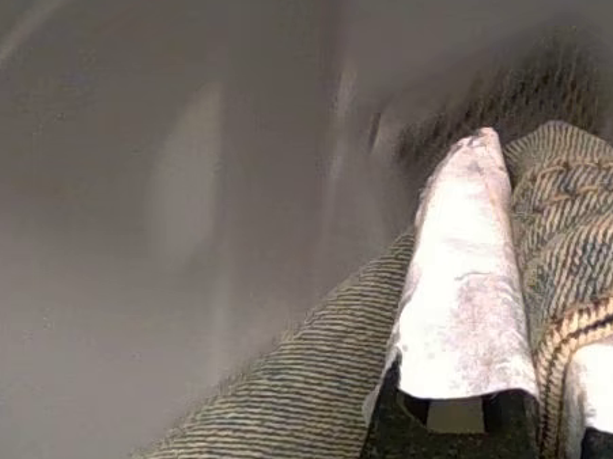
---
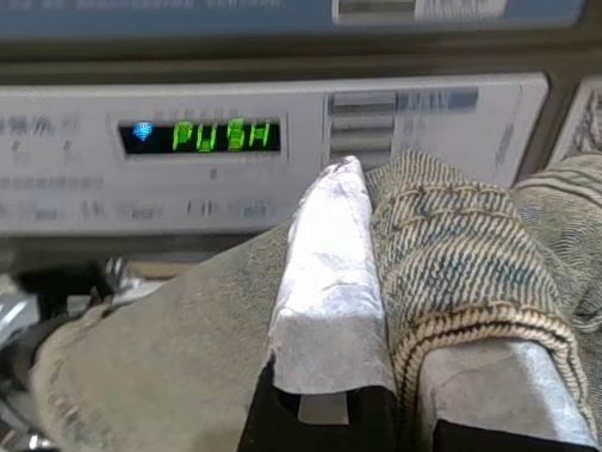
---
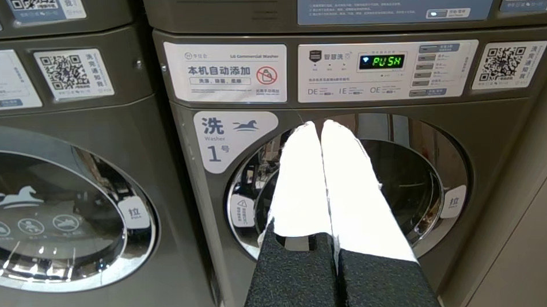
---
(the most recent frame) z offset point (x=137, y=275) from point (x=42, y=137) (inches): 12.0
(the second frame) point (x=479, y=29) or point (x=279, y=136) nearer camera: point (x=479, y=29)
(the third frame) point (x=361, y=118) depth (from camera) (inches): 25.5
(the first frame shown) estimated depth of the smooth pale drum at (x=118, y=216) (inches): 23.4
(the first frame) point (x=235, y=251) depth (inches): 23.5
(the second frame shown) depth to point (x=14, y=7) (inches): 10.9
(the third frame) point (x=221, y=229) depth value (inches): 34.2
